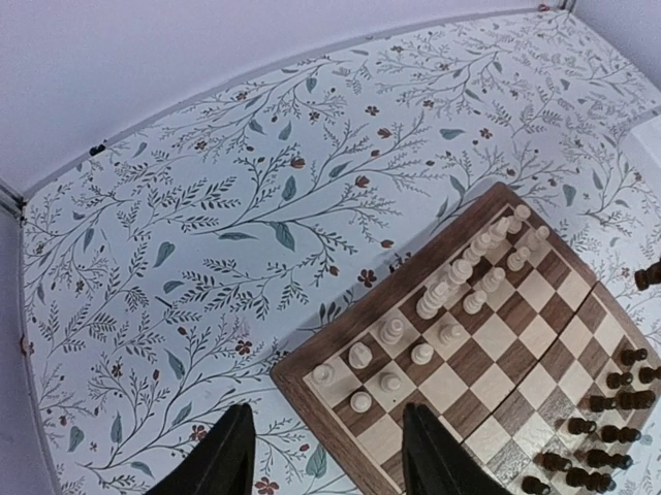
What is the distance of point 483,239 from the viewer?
25.7 centimetres

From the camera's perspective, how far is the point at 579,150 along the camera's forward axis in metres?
0.370

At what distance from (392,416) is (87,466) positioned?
30.7cm

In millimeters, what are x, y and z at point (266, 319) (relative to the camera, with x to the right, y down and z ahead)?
(-54, 69, 308)

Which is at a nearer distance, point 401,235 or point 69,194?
point 401,235

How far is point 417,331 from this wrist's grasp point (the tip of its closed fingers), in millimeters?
192

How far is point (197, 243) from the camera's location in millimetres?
344

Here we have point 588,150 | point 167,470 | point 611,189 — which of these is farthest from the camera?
point 588,150

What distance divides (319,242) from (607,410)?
322mm

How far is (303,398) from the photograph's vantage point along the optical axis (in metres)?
0.254

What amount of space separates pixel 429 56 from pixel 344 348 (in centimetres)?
42.2

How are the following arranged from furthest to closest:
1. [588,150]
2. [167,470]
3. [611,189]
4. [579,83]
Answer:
1. [579,83]
2. [588,150]
3. [611,189]
4. [167,470]

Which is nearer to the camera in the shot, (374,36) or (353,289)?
(353,289)

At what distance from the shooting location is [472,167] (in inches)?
14.32

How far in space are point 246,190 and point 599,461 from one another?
0.432 meters

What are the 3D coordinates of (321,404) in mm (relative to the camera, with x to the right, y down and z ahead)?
(-5, 125, 251)

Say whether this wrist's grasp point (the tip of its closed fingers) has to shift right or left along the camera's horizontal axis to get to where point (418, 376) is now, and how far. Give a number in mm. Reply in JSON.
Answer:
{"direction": "right", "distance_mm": 71}

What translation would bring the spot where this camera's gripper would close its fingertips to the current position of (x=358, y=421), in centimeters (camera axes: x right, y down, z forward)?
(2.3, 8.4, 15.0)

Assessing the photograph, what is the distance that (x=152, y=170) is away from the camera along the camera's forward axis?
0.391m

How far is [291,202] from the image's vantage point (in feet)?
1.171

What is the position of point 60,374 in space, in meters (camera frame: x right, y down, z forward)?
(-0.291, 0.144, 0.288)

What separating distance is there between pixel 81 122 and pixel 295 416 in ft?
1.529

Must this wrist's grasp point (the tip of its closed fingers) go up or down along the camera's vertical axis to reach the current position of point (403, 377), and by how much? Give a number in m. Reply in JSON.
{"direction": "down", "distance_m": 0.054}

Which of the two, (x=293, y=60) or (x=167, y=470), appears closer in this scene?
(x=167, y=470)

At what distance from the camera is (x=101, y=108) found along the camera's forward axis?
1.300 feet

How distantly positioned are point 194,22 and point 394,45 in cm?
28.6

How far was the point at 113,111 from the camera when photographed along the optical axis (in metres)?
0.410
